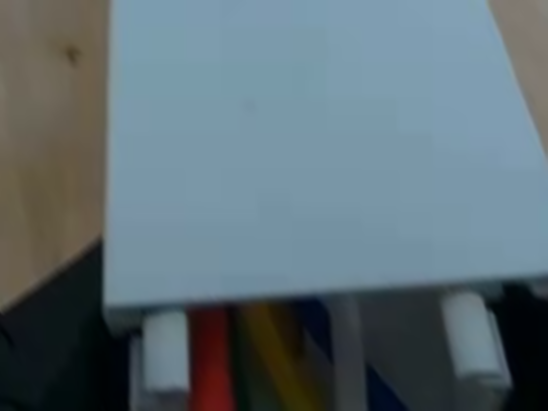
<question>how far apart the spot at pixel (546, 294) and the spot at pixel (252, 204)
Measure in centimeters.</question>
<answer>3.3 centimeters</answer>
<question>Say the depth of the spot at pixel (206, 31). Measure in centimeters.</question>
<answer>9.0 centimeters</answer>
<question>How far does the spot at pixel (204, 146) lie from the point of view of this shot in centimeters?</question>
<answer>8.2 centimeters</answer>
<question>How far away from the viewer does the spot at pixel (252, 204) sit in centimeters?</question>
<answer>7.9 centimeters</answer>
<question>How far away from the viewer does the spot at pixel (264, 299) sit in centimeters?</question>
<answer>7.4 centimeters</answer>
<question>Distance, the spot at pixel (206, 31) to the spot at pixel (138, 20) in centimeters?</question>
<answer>0.9 centimeters</answer>
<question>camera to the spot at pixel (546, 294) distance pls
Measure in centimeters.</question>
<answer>8.0 centimeters</answer>
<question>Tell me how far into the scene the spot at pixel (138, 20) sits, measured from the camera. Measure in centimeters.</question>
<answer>9.1 centimeters</answer>
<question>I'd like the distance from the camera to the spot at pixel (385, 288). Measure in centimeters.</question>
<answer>7.5 centimeters</answer>
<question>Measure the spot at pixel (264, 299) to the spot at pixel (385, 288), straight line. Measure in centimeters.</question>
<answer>1.2 centimeters</answer>
